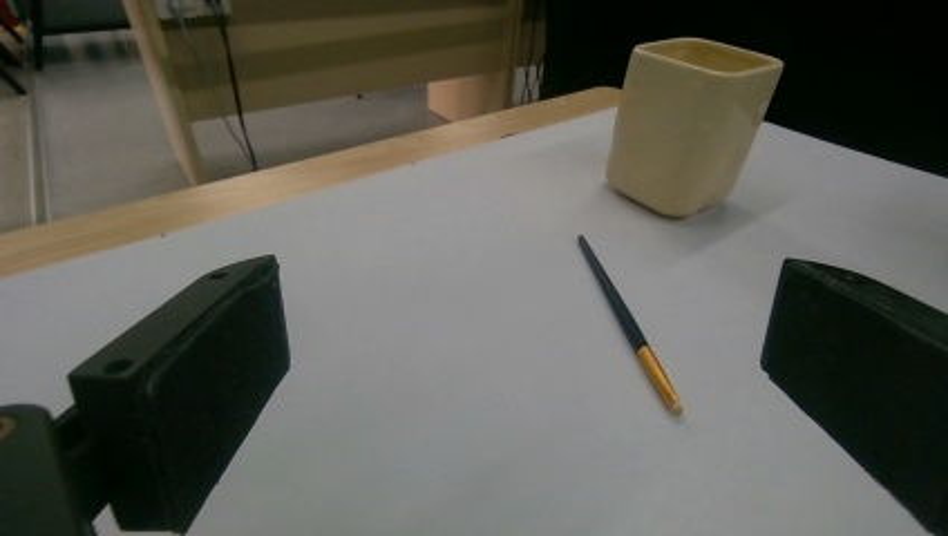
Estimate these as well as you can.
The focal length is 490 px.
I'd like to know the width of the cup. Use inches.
3.8
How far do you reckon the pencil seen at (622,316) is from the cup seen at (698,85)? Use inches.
6.3
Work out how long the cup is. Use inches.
5.4
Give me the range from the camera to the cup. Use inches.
12.1
